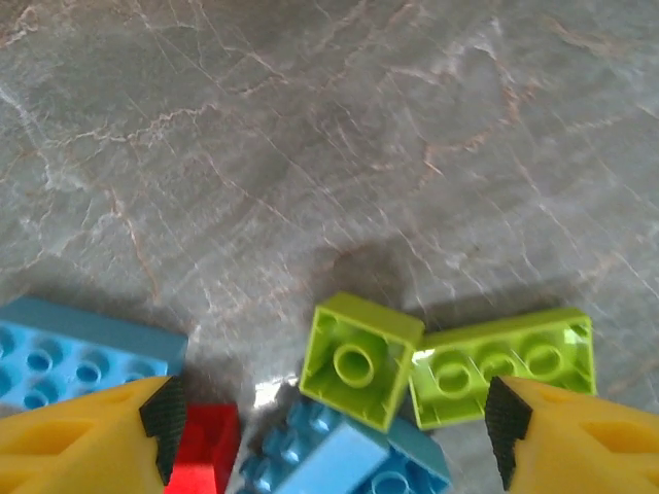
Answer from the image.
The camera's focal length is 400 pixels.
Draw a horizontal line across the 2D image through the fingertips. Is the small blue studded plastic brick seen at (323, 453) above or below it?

below

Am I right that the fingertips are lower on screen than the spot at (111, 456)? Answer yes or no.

no

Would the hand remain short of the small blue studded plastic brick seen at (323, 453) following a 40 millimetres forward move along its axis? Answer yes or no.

no

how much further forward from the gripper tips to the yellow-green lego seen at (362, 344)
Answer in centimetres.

3.1 centimetres

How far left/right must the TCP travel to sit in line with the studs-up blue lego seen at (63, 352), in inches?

left: 3.6 inches

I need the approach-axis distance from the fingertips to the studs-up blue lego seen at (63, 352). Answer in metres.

0.036 metres

